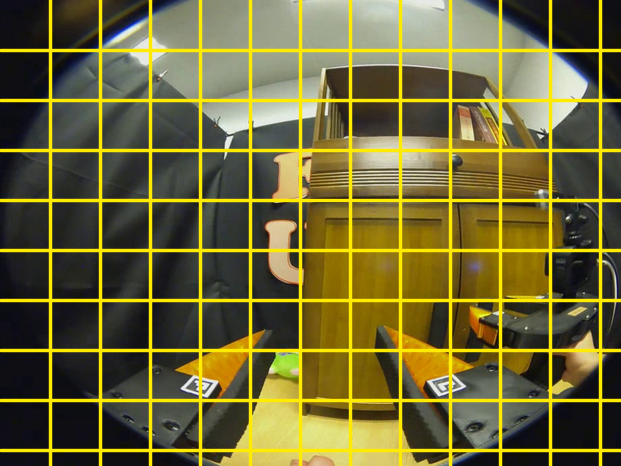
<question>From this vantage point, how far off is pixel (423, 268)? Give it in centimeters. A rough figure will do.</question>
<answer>33 centimeters</answer>
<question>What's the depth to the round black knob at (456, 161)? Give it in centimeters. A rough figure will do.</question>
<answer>30 centimeters</answer>
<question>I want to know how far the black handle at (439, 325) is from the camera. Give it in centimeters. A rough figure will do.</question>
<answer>27 centimeters</answer>
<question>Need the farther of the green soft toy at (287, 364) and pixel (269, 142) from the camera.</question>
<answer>pixel (269, 142)</answer>
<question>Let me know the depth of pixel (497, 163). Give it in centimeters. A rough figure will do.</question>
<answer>28 centimeters</answer>
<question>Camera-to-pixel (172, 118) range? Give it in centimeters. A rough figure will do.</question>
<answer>66 centimeters</answer>
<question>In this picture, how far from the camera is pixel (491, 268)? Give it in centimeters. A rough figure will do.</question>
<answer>28 centimeters</answer>
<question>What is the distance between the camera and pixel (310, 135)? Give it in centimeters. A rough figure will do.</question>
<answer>98 centimeters</answer>
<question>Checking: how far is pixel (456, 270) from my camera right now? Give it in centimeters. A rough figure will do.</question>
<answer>31 centimeters</answer>
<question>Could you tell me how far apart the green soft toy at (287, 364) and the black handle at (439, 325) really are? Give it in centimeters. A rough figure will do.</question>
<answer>47 centimeters</answer>
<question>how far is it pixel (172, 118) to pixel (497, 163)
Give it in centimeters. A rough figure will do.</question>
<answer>111 centimeters</answer>
